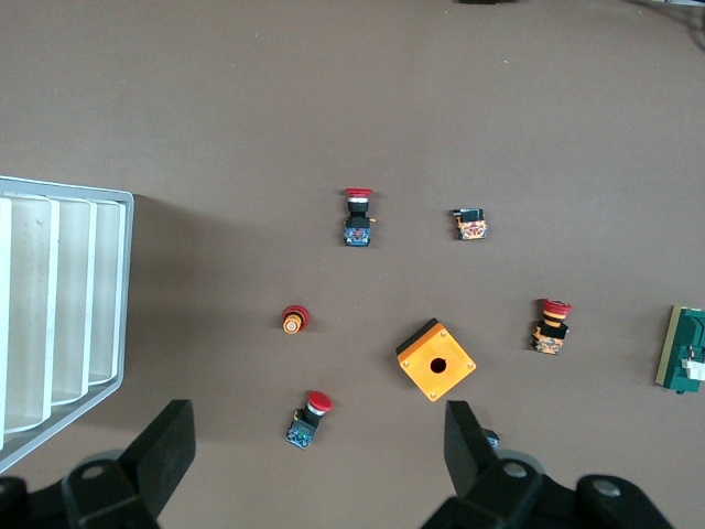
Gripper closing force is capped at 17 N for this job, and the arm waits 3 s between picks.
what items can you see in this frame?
There are several small red-capped parts, a yellow block with a dark hole, a green part, a small part without a red cap, a pale slotted tray and black gripper fingers.
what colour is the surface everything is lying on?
The surface is a greyish brown.
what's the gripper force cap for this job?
The closing force is capped at 17 N.
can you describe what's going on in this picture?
A wrist or gripper camera looks down at small electrical-looking parts scattered on a plain surface, with a compartmented tray off to one side.
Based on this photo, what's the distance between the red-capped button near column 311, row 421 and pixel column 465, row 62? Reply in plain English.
The distance from the red-capped button near column 311, row 421 to pixel column 465, row 62 is 55.5 cm.
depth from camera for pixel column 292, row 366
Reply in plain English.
The camera sees pixel column 292, row 366 at a depth of 63.6 cm.
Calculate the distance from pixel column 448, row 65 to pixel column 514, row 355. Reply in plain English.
The distance separating pixel column 448, row 65 and pixel column 514, row 355 is roughly 42.8 cm.
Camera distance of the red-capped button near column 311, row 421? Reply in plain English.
Measured from the camera, the red-capped button near column 311, row 421 is 62.3 cm away.
